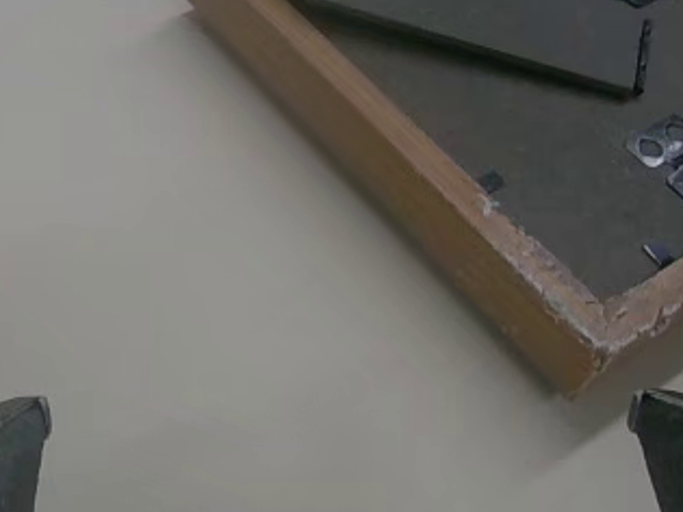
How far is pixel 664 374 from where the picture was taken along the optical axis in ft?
0.71

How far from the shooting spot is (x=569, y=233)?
205mm

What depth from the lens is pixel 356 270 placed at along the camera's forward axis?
0.735 feet

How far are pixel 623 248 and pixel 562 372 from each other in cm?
3.3

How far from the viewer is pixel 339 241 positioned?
0.23 meters

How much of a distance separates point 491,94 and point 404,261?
4.8 centimetres

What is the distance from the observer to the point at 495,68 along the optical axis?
0.778ft

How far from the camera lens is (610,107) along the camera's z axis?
0.770 ft

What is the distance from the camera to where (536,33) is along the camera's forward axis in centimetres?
24.4

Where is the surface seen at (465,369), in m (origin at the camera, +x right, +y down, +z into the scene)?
(0.030, 0.028, 0.210)

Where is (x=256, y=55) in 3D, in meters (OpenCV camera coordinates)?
(-0.024, -0.055, 0.245)

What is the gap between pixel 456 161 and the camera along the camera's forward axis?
0.21 meters

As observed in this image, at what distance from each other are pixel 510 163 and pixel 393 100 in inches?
1.31

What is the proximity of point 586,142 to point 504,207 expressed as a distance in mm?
34

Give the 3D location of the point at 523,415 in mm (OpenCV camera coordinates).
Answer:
(42, 38, 203)

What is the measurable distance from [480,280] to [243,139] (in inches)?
3.20

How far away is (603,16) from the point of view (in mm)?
255

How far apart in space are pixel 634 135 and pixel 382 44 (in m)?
0.07
